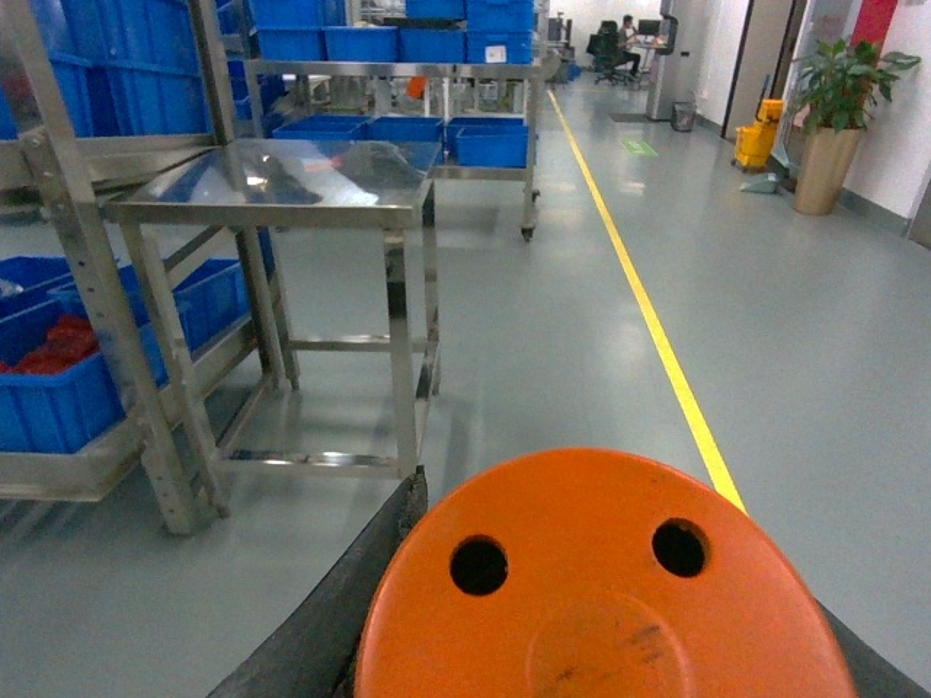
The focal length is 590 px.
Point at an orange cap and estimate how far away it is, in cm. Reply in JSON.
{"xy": [604, 589], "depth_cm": 7.3}
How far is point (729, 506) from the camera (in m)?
0.077
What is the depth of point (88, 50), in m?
1.183
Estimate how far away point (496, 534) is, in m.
0.074
